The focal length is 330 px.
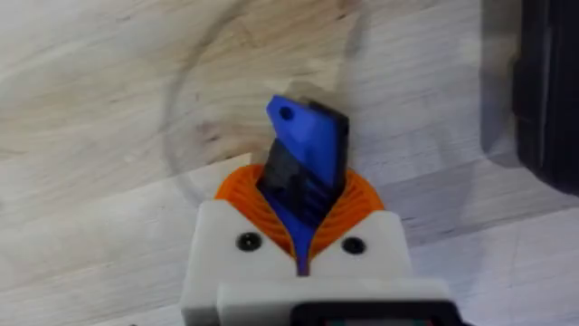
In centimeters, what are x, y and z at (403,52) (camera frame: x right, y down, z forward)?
(6.2, -6.0, 18.8)

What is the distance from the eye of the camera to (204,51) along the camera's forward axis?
0.197 meters

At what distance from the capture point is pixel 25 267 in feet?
0.807

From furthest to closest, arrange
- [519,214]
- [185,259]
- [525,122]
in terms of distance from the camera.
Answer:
[185,259], [519,214], [525,122]

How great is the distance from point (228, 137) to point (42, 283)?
0.614 ft

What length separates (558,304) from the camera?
0.219 metres

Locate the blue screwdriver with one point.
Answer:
(308, 149)

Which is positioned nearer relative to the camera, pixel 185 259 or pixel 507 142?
pixel 507 142

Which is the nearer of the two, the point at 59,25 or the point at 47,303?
the point at 59,25

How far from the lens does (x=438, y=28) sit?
0.183m

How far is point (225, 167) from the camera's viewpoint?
21.4 centimetres

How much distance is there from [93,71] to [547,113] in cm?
25.3

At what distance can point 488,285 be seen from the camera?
22.0 cm

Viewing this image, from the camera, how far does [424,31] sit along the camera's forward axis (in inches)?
7.26

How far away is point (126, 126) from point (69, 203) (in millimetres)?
73

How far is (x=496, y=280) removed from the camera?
219 mm

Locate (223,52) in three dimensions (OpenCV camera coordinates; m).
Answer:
(-0.042, -0.062, 0.196)

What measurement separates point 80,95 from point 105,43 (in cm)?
3.8
